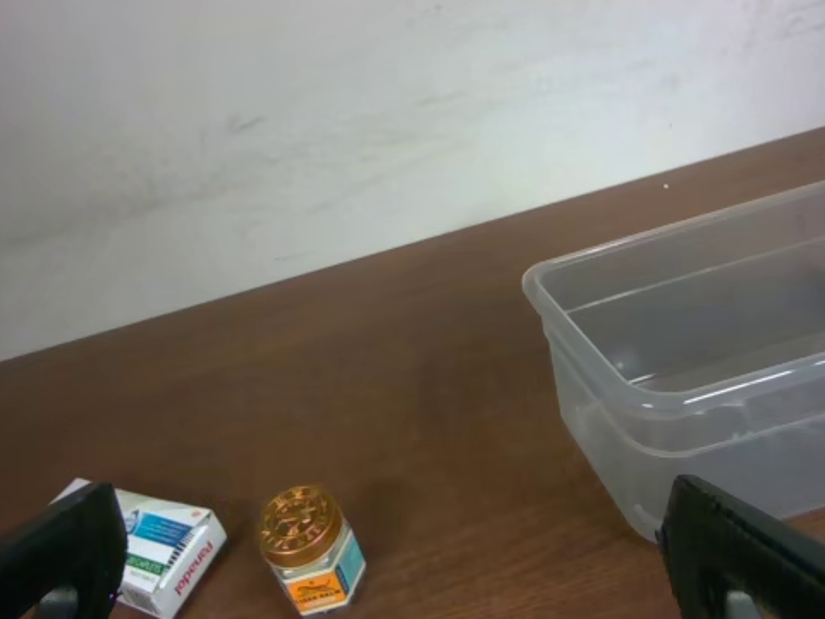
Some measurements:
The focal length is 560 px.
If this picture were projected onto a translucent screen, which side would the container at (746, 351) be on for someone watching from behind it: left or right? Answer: left
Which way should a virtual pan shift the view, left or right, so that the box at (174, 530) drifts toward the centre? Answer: left
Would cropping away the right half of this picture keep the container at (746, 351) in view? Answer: no
